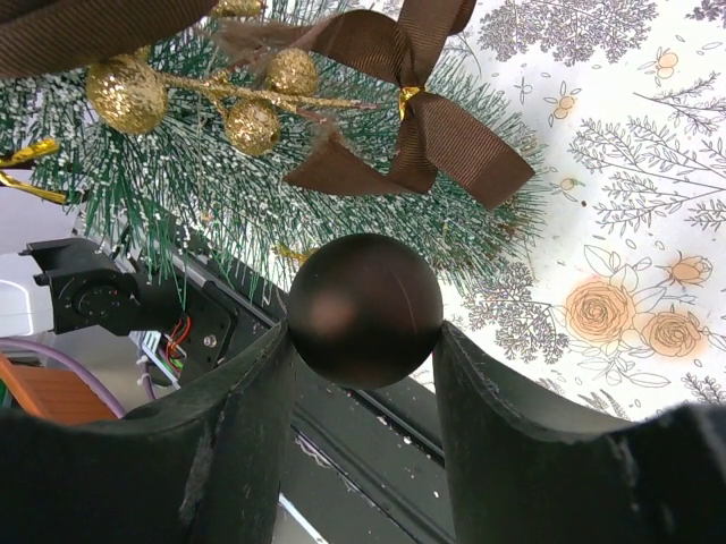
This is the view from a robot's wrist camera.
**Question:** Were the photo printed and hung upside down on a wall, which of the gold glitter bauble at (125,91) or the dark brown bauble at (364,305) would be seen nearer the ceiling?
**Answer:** the dark brown bauble

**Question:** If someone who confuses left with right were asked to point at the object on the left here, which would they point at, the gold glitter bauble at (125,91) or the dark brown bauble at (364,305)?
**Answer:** the dark brown bauble

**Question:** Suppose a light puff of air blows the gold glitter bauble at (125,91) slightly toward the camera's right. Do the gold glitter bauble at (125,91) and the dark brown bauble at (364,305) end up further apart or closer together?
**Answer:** closer together

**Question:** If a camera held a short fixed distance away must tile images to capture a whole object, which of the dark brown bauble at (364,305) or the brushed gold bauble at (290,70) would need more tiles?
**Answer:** the dark brown bauble

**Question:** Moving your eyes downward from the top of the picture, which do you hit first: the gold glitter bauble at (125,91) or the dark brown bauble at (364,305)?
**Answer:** the gold glitter bauble

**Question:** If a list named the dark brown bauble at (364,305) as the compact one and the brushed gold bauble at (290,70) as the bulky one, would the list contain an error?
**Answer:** yes

